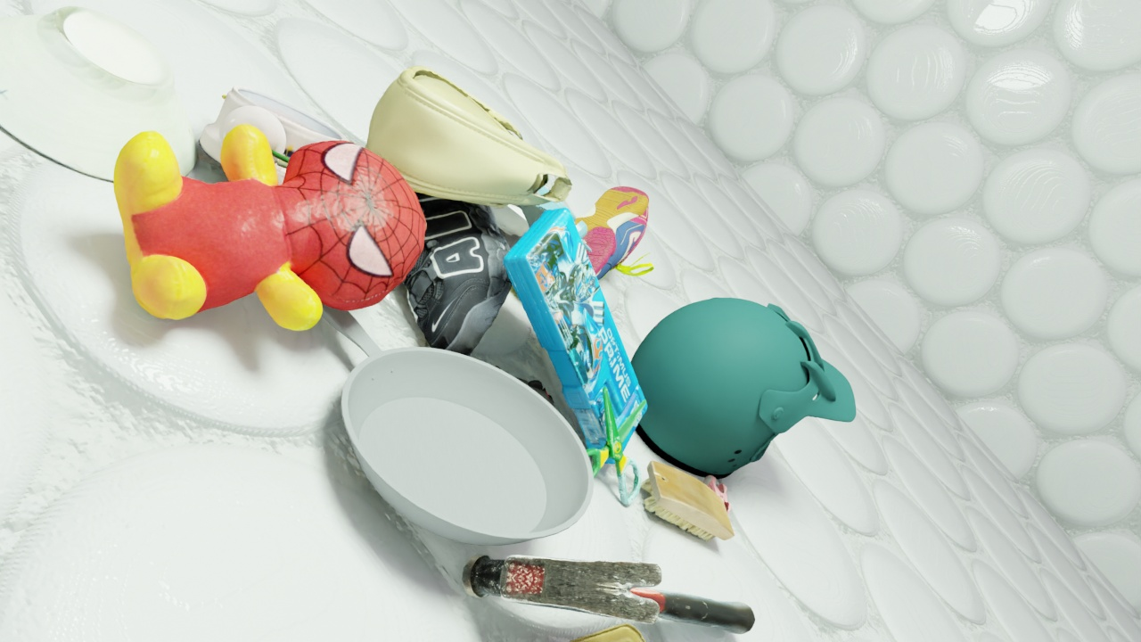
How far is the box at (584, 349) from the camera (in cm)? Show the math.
Endpoints: (531, 225), (627, 443)
True size ≈ 23.6 cm
Size in the image = √((627 - 531)² + (443 - 225)²) = 238 px
Focal length ≈ 820 px
Depth = focal length × true size / size in the image = 820 × 23.6 / 238 = 81.3 cm
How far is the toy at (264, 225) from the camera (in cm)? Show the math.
Endpoints: (116, 203), (425, 233)
True size ≈ 22.2 cm
Size in the image = √((425 - 116)² + (233 - 203)²) = 310 px
Depth = focal length × true size / size in the image = 820 × 22.2 / 310 = 58.7 cm
